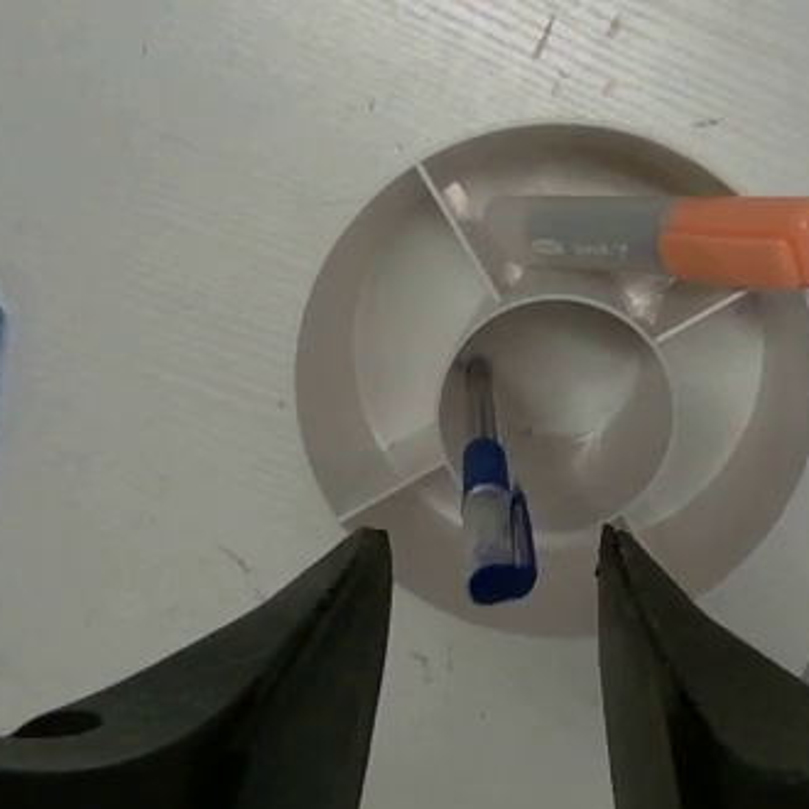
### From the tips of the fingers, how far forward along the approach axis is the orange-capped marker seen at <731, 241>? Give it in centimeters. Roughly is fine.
11 cm.

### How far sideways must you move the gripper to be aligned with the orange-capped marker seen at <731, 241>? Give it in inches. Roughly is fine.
Right 2 in.

